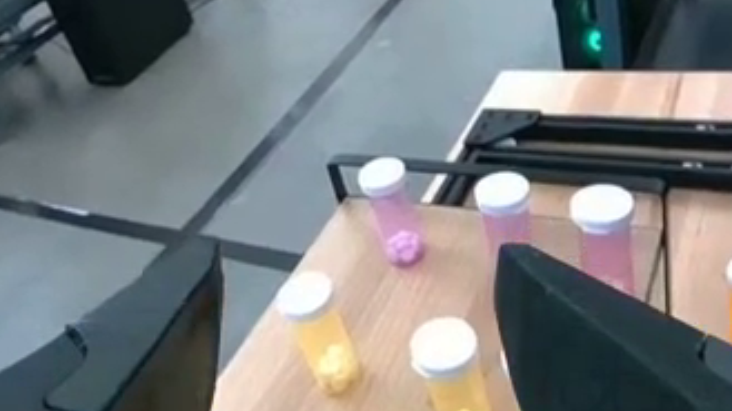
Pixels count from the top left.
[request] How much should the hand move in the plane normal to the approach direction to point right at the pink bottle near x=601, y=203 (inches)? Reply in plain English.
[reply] The alignment correction needed for the pink bottle near x=601, y=203 in gripper coordinates is 4.8 in right and 3.1 in down.
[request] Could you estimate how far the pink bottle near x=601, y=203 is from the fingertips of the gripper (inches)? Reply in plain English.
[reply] The distance from the fingertips to the pink bottle near x=601, y=203 is 9.8 in.
